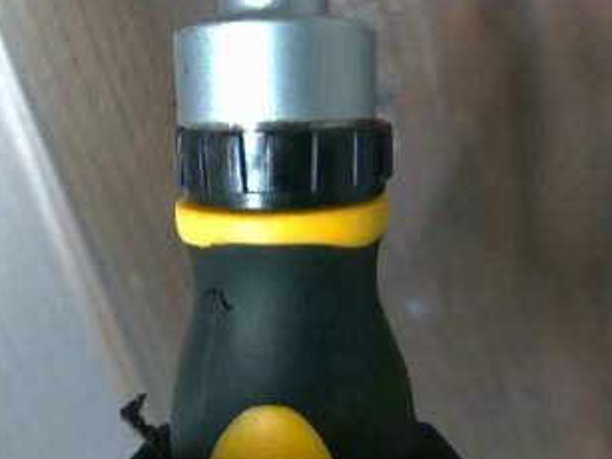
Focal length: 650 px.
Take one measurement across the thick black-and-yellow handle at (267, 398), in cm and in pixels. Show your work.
True span ~ 3.0 cm
Endpoints: (174, 398), (409, 398)
Apparent span = 409 - 174 = 235 px
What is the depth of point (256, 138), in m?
0.074
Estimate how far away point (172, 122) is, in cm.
15.8
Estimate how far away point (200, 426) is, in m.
0.079
